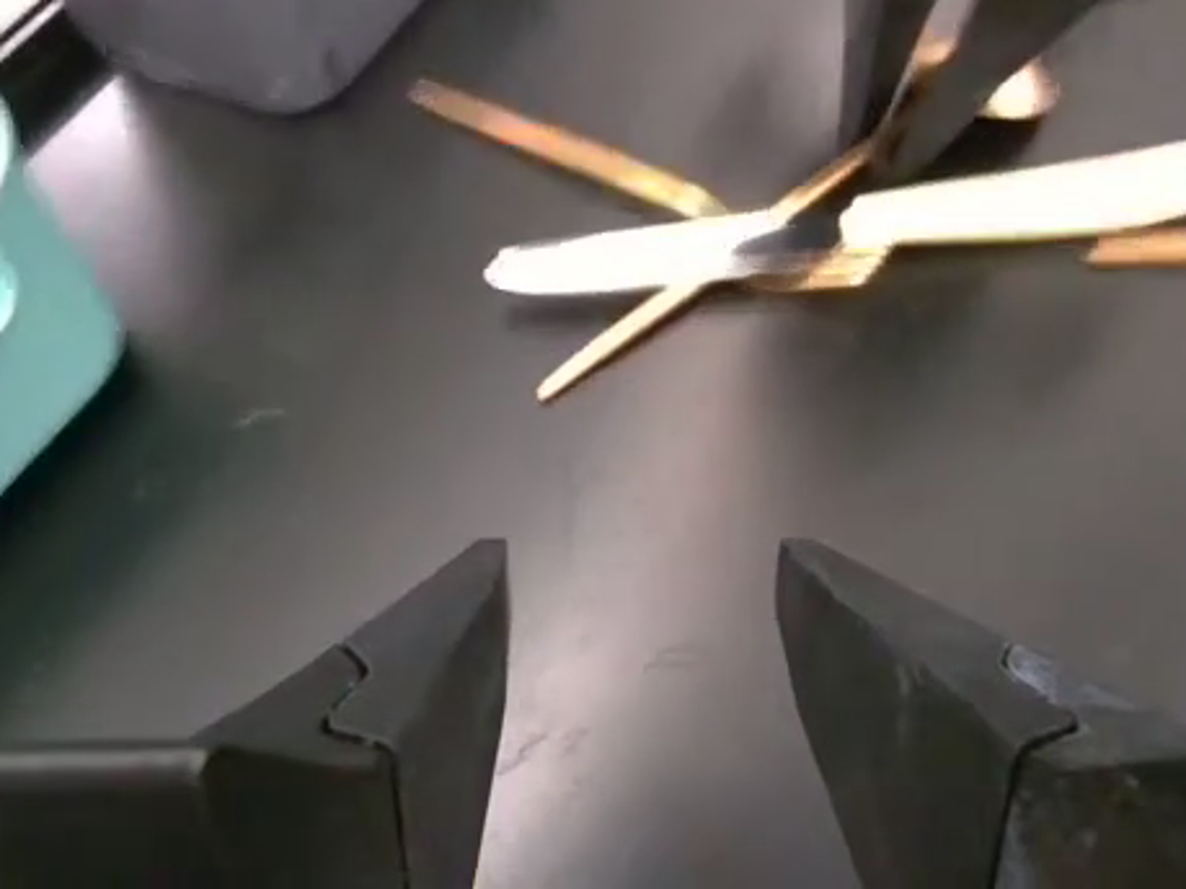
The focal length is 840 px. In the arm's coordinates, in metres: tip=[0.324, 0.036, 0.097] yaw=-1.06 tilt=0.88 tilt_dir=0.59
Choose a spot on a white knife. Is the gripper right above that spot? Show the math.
White knife: at (1114, 192)
Spot straight below the gripper: (651, 731)
Offset right in the image: about 0.142 m
Offset up in the image: about 0.144 m
Image right, in the arm's axes = (cos(yaw), sin(yaw)) = (cos(-1.06), sin(-1.06)) = (0.489, -0.872)
Image up, in the arm's axes = (-sin(yaw), cos(yaw)) = (0.872, 0.489)
Move = offset right * image right + offset up * image up = 0.142 * (0.489, -0.872) + 0.144 * (0.872, 0.489) = (0.195, -0.053) m
New position = tip + move = (0.324, 0.036) + (0.195, -0.053) = (0.519, -0.017) m
Distance to move = sqrt(0.195^2 + (-0.053)^2) = 0.202 m
Lined up (within 0.02 m)? 0.202 >= 0.02, so no
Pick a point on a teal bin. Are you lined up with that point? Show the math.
Teal bin: at (1, 368)
Spot straight below the gripper: (651, 731)
Offset right in the image: about -0.160 m
Offset up in the image: about 0.081 m
Image right, in the arm's axes = (cos(yaw), sin(yaw)) = (cos(-1.06), sin(-1.06)) = (0.489, -0.872)
Image up, in the arm's axes = (-sin(yaw), cos(yaw)) = (0.872, 0.489)
Move = offset right * image right + offset up * image up = -0.160 * (0.489, -0.872) + 0.081 * (0.872, 0.489) = (-0.008, 0.179) m
New position = tip + move = (0.324, 0.036) + (-0.008, 0.179) = (0.316, 0.215) m
Distance to move = sqrt((-0.008)^2 + 0.179^2) = 0.179 m
Lined up (within 0.02 m)? 0.179 >= 0.02, so no
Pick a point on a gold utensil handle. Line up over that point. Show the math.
Gold utensil handle: at (476, 115)
Spot straight below the gripper: (651, 731)
Offset right in the image: about -0.053 m
Offset up in the image: about 0.216 m
Image right, in the arm's axes = (cos(yaw), sin(yaw)) = (cos(-1.06), sin(-1.06)) = (0.489, -0.872)
Image up, in the arm's axes = (-sin(yaw), cos(yaw)) = (0.872, 0.489)
Move = offset right * image right + offset up * image up = -0.053 * (0.489, -0.872) + 0.216 * (0.872, 0.489) = (0.162, 0.152) m
New position = tip + move = (0.324, 0.036) + (0.162, 0.152) = (0.486, 0.188) m
Distance to move = sqrt(0.162^2 + 0.152^2) = 0.222 m
Lined up before the move (within 0.02 m)? 0.222 >= 0.02, so no
